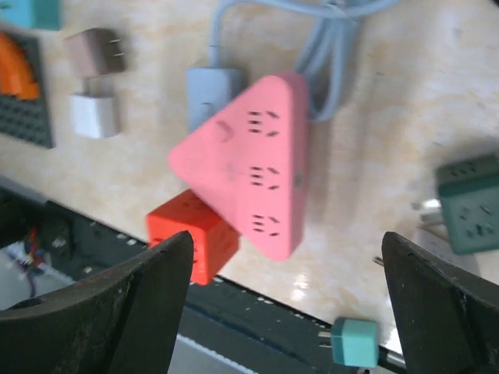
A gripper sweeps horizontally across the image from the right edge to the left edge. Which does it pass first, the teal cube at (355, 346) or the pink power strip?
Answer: the teal cube
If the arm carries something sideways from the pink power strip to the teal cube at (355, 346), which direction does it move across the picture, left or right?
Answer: right
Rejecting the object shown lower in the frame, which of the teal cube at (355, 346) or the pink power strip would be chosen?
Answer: the pink power strip
